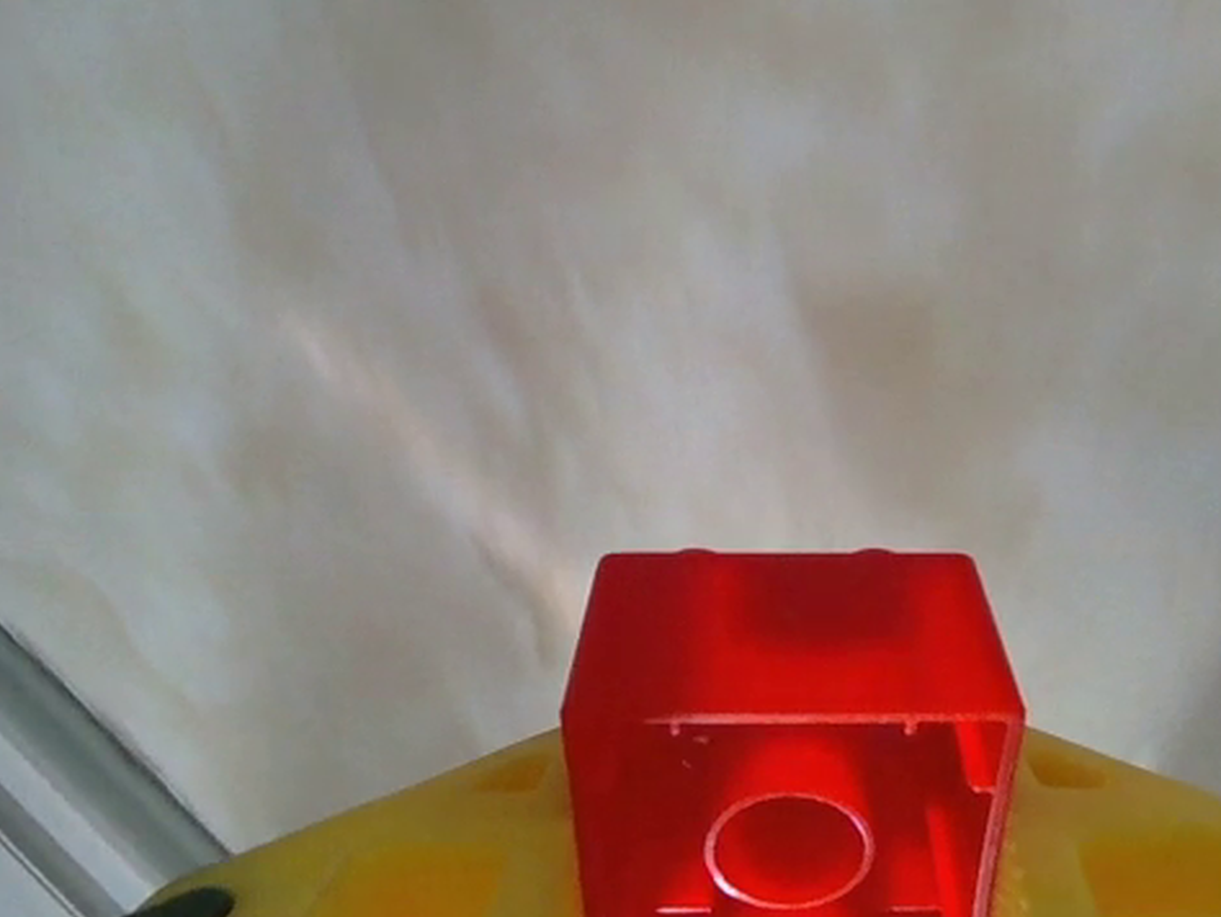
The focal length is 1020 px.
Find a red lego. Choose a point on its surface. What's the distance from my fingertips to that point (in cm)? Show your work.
Where the fingertips would meet: pixel (772, 782), depth ≈ 9.3 cm
Red lego: pixel (797, 725), depth ≈ 6.8 cm
Forward = object depth - fingertip depth = 6.8 - 9.3 = -2.5 cm
Right of the fingertips ≈ 0.2 cm
Down from the fingertips ≈ -1.3 cm
Distance = sqrt(forward^2 + right^2 + down^2) = sqrt((-2.5)^2 + 0.2^2 + (-1.3)^2) = 2.8 cm
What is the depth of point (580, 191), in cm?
18.4
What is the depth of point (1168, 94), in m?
0.170
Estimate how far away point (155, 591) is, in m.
0.200
